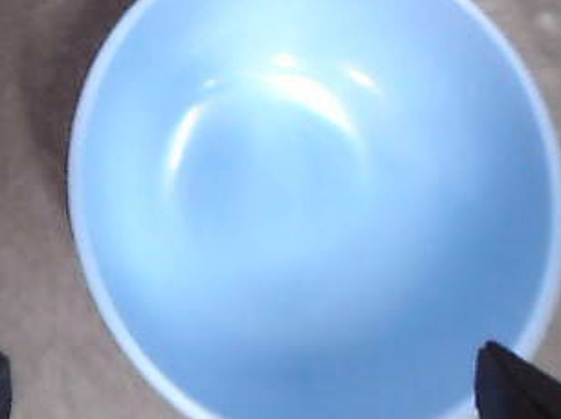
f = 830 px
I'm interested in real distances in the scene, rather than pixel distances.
Query: Give me the direct distance from point (118, 154) to point (61, 187). Reply in plain English.
Result: The distance of point (118, 154) from point (61, 187) is about 36 millimeters.
Query: what is distance between point (72, 330) and point (132, 103)
Reply in plain English.
Result: Taking depth into account, point (72, 330) and point (132, 103) are 72 millimeters apart.
Query: Find the depth of point (132, 103). Reply in plain English.
Result: The estimated depth of point (132, 103) from the camera is 221 millimeters.
Query: What is the distance between point (98, 74) and point (48, 110), measured point to point? Reply in plain English.
Result: The real-world distance between point (98, 74) and point (48, 110) is approximately 58 millimeters.
Query: In this picture, how far from the camera is point (48, 110)? Reply in plain English.
Result: The camera sees point (48, 110) at a depth of 249 millimeters.
Query: which one is more distant point (98, 74) or point (61, 187)
Reply in plain English.
Result: Between point (98, 74) and point (61, 187), the more distant from the lens is point (61, 187).
Query: Report the depth value at point (72, 330). Reply in plain English.
Result: The distance between the camera and point (72, 330) comes out to 244 millimeters.
Query: I want the one farther from the camera, point (118, 154) or point (310, 139). Reply in plain English.
Result: Of point (118, 154) and point (310, 139), the one farther from the camera is point (310, 139).
